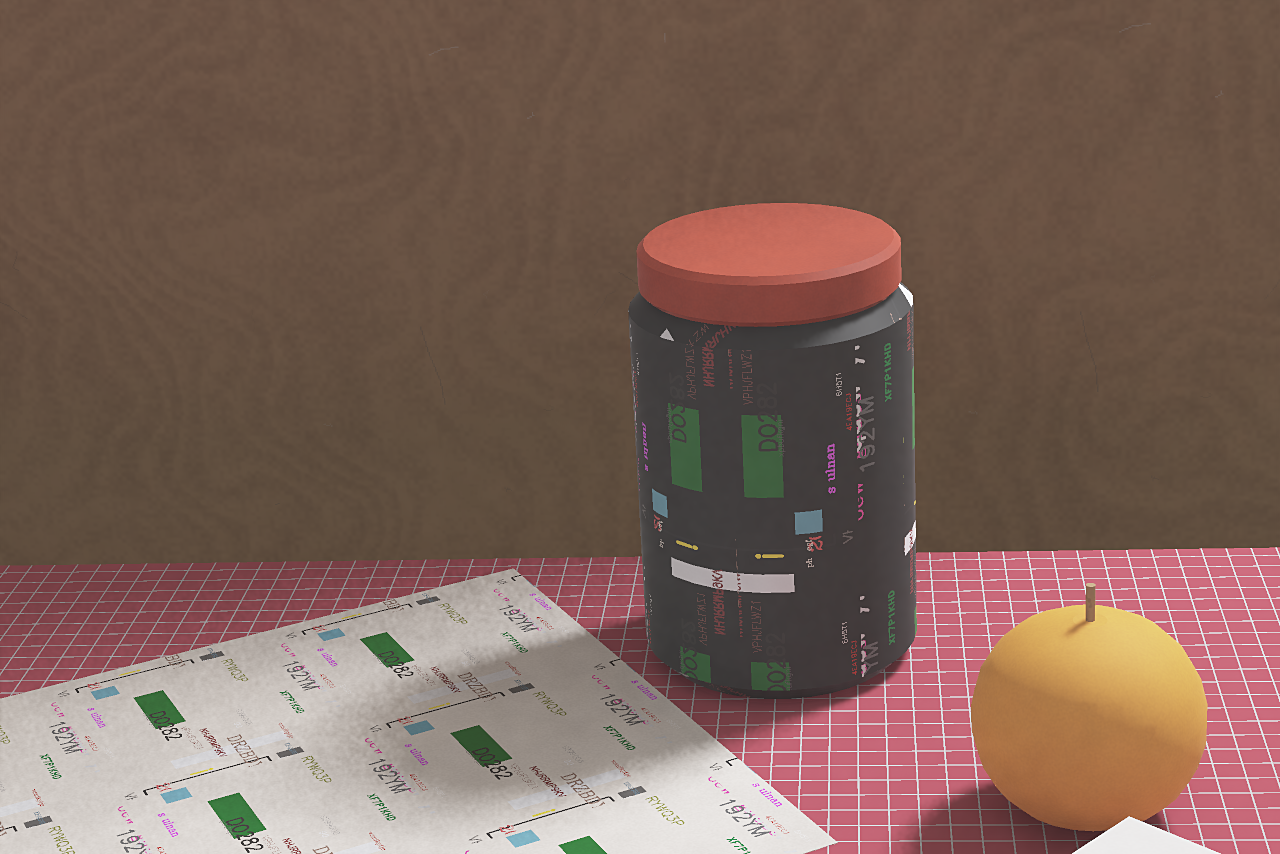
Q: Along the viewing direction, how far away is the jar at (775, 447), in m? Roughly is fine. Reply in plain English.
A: Relative to the camera, the jar at (775, 447) sits at a depth of 0.69m.
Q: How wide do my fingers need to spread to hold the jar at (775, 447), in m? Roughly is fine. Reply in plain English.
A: The span of the jar at (775, 447) from edge to edge is 0.08m.
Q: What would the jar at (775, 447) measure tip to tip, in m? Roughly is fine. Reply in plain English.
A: Along its longest axis, the jar at (775, 447) measures 0.15m.
